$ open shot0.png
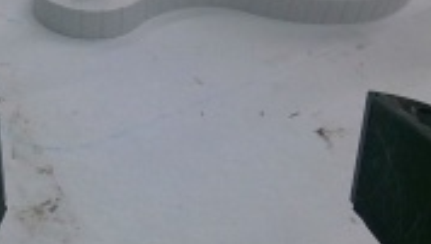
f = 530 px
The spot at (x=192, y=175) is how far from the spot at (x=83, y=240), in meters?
About 0.049 metres.
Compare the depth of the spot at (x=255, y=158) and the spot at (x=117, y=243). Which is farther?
I'd go with the spot at (x=255, y=158).
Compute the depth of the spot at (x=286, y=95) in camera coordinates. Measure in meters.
It's roughly 0.245 metres from the lens.
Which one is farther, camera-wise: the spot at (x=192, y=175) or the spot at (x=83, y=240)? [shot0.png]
The spot at (x=192, y=175) is the farther one.
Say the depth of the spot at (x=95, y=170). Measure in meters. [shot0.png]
Roughly 0.192 metres.
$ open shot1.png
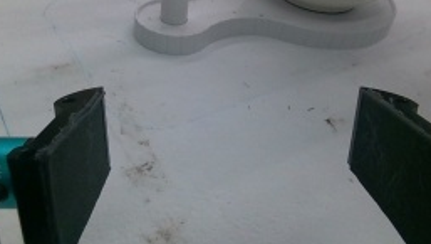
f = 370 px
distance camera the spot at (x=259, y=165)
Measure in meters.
Looks like 0.198 metres.
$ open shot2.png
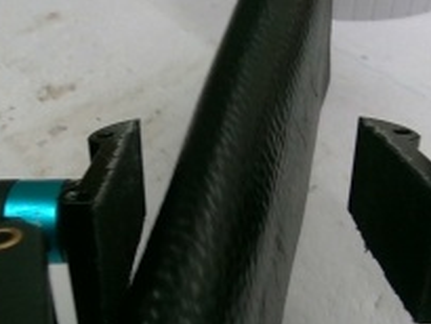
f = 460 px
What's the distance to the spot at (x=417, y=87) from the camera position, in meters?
Depth: 0.220 metres.
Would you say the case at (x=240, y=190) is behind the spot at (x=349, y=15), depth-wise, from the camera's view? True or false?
false
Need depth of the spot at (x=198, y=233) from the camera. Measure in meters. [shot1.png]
About 0.166 metres from the camera.
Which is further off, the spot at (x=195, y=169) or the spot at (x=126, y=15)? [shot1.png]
The spot at (x=126, y=15) is deeper.
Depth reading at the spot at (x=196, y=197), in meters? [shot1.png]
0.178 metres or so.
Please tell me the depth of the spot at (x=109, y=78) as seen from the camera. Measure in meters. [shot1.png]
Its depth is about 0.232 metres.
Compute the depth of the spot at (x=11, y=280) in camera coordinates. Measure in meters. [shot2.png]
I'd say 0.063 metres.
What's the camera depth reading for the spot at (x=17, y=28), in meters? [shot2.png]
That's 0.293 metres.
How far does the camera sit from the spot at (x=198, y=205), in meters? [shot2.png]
Looks like 0.082 metres.
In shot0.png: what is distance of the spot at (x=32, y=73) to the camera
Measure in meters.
I'd say 0.224 metres.
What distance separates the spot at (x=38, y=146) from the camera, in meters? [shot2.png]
Approximately 0.223 metres.
